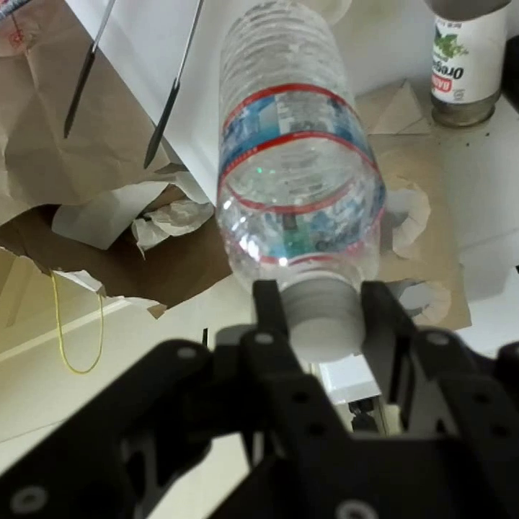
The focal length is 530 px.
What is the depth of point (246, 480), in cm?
8.6
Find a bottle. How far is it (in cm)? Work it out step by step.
Pixel: (299, 179)
Opposite edges: (219, 179), (382, 182)
Apparent span = √((382 − 219)² + (182 − 179)²) = 163 px
Actual span ≈ 6.0 cm
Depth = focal length × actual span / apparent span = 530 × 6.0 / 163 = 19.5 cm
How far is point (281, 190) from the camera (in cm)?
18.4
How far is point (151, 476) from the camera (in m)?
0.103
